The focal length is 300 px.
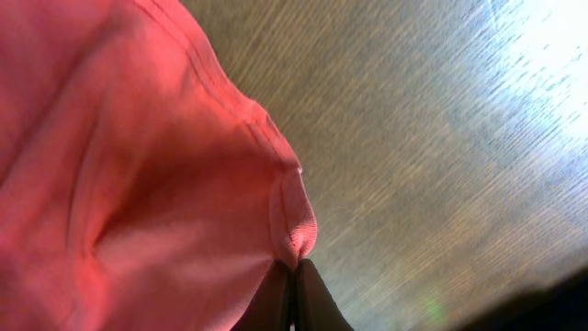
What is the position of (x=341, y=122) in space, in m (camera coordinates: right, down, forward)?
(0.027, -0.022, 0.159)

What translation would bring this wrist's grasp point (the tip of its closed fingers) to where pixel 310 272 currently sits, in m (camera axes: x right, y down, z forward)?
(0.006, -0.006, -0.014)

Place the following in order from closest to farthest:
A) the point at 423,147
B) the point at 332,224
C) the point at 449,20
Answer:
the point at 449,20
the point at 423,147
the point at 332,224

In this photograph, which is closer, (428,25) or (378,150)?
(428,25)

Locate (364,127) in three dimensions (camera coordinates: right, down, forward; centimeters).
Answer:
(3.9, -2.0, 15.9)

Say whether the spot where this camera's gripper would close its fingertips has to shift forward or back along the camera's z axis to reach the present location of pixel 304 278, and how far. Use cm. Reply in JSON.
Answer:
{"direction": "back", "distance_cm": 1.8}

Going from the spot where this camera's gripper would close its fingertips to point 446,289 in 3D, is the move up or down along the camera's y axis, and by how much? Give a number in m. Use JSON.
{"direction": "down", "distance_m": 0.051}

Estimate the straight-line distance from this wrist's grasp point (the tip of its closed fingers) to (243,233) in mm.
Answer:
81

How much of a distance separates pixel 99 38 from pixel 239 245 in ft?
0.43

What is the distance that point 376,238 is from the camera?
19.0 cm

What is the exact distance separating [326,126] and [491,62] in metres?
0.08

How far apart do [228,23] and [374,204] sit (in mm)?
127

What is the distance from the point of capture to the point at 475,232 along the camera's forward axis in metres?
0.18

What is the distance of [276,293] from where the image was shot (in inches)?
2.69

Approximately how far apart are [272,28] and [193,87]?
51mm

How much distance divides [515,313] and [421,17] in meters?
0.21

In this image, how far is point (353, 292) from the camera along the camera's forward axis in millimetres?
213

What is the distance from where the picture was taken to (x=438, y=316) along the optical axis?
21.5cm

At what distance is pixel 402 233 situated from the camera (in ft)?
0.61

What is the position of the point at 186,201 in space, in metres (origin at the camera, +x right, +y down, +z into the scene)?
(-0.063, 0.022, 0.178)

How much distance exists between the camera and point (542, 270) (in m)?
0.19

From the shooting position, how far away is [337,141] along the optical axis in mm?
164

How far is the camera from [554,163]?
0.16 m

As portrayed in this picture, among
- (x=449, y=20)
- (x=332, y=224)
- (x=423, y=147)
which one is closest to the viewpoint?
(x=449, y=20)

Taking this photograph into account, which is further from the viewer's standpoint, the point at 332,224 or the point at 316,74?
the point at 332,224

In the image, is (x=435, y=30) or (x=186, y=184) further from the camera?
(x=186, y=184)
